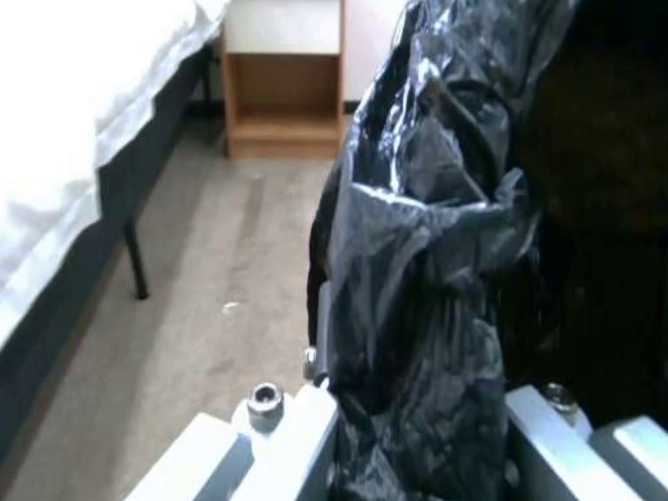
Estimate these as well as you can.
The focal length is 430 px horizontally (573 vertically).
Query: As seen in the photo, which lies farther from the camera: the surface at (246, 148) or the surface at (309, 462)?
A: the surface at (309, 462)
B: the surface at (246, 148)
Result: B: the surface at (246, 148)
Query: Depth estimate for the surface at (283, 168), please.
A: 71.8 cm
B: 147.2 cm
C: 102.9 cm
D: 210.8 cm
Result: B: 147.2 cm
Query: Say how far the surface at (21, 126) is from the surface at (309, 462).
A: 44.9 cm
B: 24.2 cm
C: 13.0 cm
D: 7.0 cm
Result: A: 44.9 cm
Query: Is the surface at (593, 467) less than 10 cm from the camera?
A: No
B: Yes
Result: B: Yes
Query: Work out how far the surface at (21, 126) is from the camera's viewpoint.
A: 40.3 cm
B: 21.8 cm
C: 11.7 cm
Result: A: 40.3 cm
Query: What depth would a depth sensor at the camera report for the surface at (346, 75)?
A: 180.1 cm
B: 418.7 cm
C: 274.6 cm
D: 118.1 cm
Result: A: 180.1 cm
